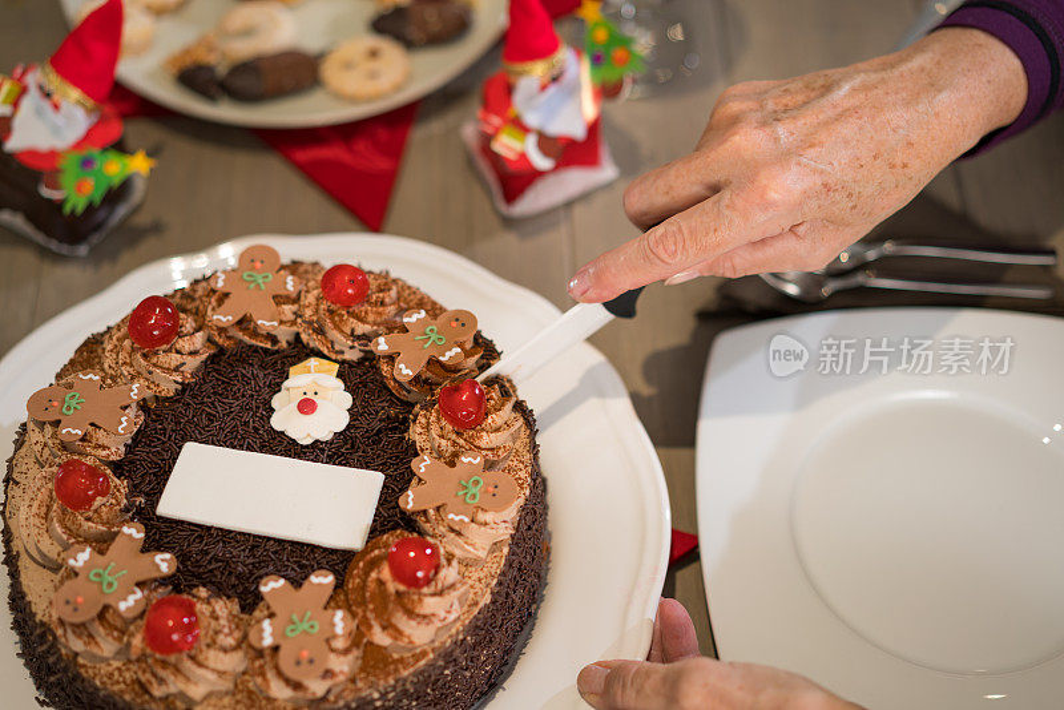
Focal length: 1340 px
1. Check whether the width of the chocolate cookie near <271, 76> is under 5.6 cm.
Yep.
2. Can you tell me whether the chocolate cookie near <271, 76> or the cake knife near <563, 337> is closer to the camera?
cake knife
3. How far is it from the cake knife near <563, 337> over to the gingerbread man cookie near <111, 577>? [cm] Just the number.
23.4
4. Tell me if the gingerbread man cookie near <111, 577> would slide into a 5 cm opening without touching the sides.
Yep.
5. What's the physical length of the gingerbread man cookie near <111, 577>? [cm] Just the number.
5.3
